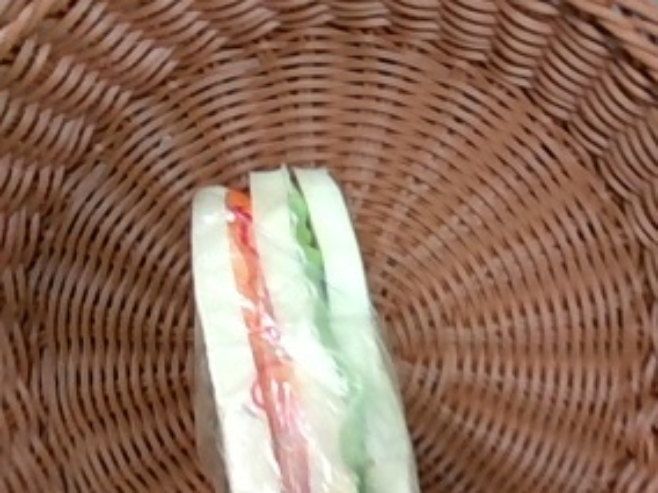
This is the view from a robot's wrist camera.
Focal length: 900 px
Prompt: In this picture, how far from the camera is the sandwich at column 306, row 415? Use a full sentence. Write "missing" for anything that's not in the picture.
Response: Looking through the camera, the sandwich at column 306, row 415 is about 9.3 inches away.

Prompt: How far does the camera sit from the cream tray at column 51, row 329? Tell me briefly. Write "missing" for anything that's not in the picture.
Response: missing

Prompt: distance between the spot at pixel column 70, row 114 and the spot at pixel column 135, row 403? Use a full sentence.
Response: The real-world distance between the spot at pixel column 70, row 114 and the spot at pixel column 135, row 403 is approximately 4.0 inches.

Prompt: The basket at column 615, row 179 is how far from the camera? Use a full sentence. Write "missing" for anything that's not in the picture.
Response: The camera depth at the basket at column 615, row 179 is 12.0 inches.

